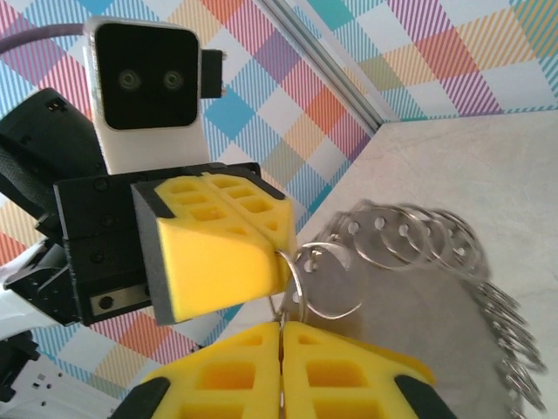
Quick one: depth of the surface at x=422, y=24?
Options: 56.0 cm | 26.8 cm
56.0 cm
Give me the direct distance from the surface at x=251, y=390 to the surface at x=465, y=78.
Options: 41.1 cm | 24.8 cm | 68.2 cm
68.2 cm
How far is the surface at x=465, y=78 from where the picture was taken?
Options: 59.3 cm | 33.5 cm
59.3 cm
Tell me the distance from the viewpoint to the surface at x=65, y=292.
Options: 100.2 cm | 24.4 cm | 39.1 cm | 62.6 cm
24.4 cm
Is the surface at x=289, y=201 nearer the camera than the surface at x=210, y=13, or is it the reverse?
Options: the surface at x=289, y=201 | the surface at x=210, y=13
the surface at x=289, y=201
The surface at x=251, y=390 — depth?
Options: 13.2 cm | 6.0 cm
6.0 cm
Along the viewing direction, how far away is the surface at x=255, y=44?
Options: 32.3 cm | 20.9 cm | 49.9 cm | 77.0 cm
77.0 cm
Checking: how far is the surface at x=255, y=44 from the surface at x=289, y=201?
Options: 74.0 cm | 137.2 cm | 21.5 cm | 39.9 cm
74.0 cm
